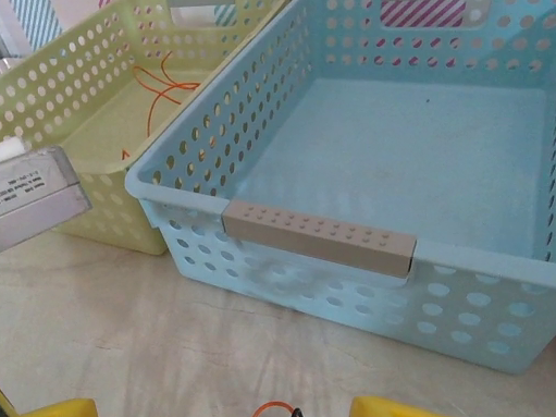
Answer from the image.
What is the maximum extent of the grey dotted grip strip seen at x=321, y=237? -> roughly 0.078 metres
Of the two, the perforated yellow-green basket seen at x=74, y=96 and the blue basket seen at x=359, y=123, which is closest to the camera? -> the blue basket
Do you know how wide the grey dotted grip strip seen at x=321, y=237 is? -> roughly 0.016 metres
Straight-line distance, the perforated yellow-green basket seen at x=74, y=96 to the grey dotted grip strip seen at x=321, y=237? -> roughly 0.367 metres
